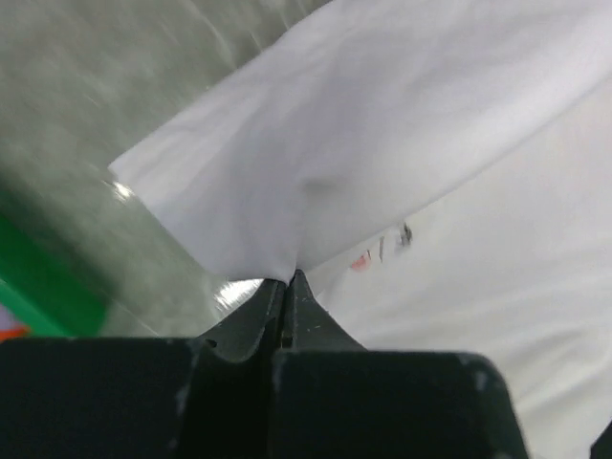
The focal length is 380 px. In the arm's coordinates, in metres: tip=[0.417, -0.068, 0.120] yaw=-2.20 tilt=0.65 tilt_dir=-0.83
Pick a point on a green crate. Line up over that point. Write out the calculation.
Green crate: pixel (41, 292)
Where the gripper would land: (273, 221)
Gap right in the image ≈ -0.128 m
Gap up in the image ≈ -0.028 m
Image right, in the arm's axes = (cos(yaw), sin(yaw)) = (cos(-2.20), sin(-2.20)) = (-0.589, -0.808)
Image up, in the arm's axes = (-sin(yaw), cos(yaw)) = (0.808, -0.589)
Move = gap right · image right + gap up · image up = -0.128 · (-0.589, -0.808) + (-0.028) · (0.808, -0.589) = (0.053, 0.120) m
Target = tip + move = (0.417, -0.068) + (0.053, 0.120) = (0.470, 0.052) m
Distance to move = √(0.053² + 0.120²) = 0.131 m
Already lined up (within 0.02 m)? 0.131 ≥ 0.02, so no
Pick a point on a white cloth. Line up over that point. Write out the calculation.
White cloth: pixel (392, 110)
Where the gripper would land: (273, 221)
Gap right in the image ≈ 0.065 m
Gap up in the image ≈ 0.069 m
Image right, in the arm's axes = (cos(yaw), sin(yaw)) = (cos(-2.20), sin(-2.20)) = (-0.589, -0.808)
Image up, in the arm's axes = (-sin(yaw), cos(yaw)) = (0.808, -0.589)
Move = gap right · image right + gap up · image up = 0.065 · (-0.589, -0.808) + 0.069 · (0.808, -0.589) = (0.017, -0.093) m
Target = tip + move = (0.417, -0.068) + (0.017, -0.093) = (0.434, -0.161) m
Distance to move = √(0.017² + (-0.093)²) = 0.095 m
Already lined up (within 0.02 m)? 0.095 ≥ 0.02, so no
